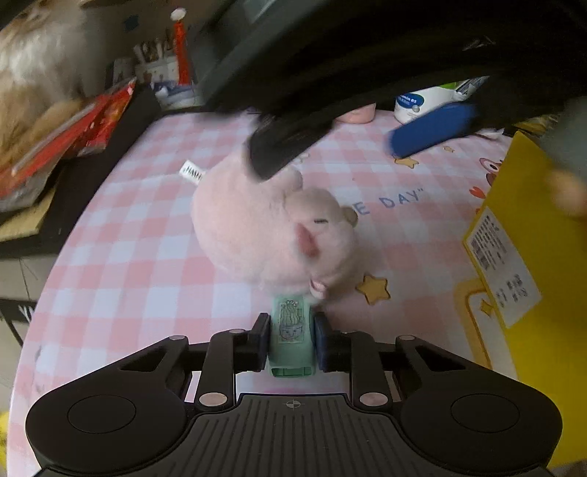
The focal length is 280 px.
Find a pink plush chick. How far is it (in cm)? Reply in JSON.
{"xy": [282, 237], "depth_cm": 13.2}
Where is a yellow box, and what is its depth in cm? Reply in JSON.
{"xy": [524, 315], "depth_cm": 13.7}
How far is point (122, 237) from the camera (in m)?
0.218
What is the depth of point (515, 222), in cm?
14.7
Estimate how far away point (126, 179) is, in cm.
27.9
